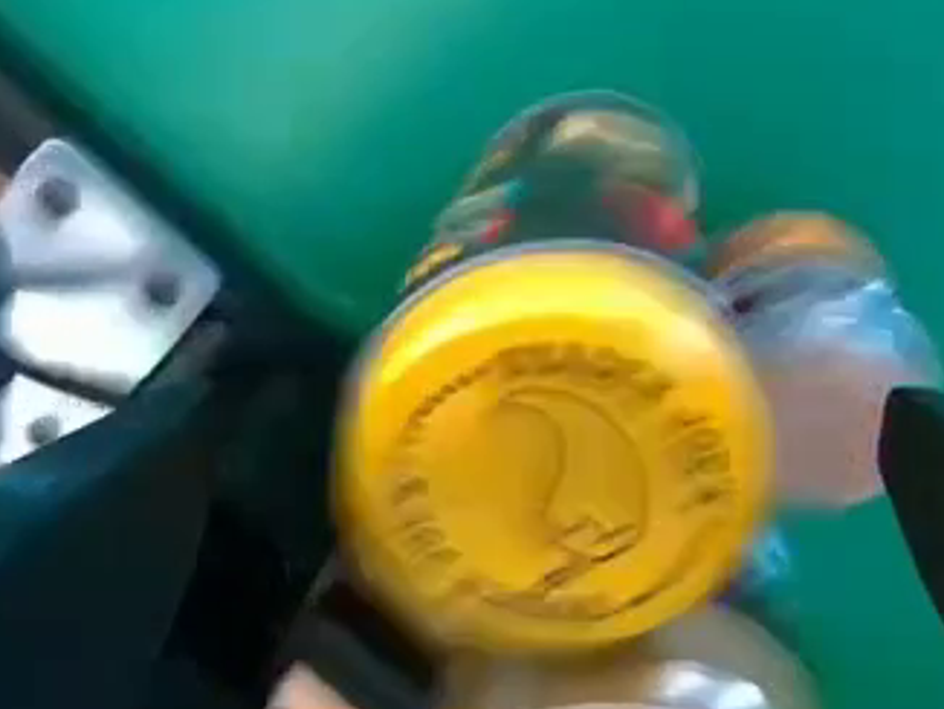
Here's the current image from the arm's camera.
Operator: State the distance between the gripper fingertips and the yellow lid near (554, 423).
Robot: 0.4 cm.
